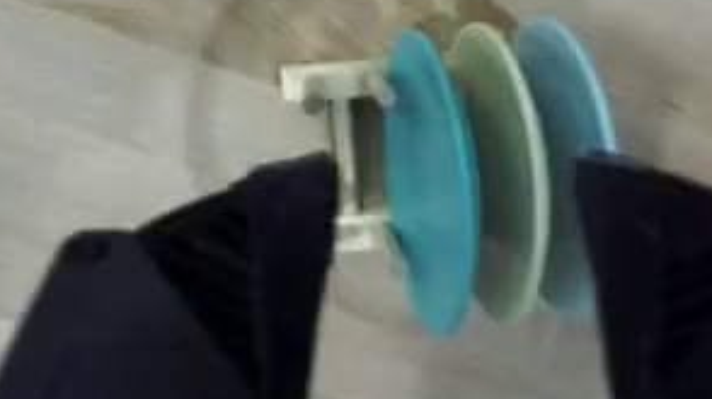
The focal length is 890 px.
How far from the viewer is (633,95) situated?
39.4cm

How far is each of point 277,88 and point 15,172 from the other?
115 millimetres

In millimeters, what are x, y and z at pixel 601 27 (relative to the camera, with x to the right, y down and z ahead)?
(111, -77, 386)

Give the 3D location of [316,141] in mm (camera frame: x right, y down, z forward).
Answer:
(-17, -26, 393)

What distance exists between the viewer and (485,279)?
0.32 meters

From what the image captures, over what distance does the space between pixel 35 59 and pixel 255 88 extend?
9.1 centimetres

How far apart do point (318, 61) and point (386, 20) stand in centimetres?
3.4

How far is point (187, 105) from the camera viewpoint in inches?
15.31

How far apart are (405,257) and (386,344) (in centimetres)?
6.8

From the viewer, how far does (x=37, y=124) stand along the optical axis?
1.276 ft

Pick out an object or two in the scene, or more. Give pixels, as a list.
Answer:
- light blue plate (567, 122)
- turquoise plate (422, 184)
- pale yellow plate (502, 153)
- dish rack (340, 146)

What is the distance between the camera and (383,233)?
0.39 meters

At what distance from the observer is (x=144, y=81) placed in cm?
38.5

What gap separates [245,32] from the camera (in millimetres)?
382

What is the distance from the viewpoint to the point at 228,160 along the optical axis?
1.297ft
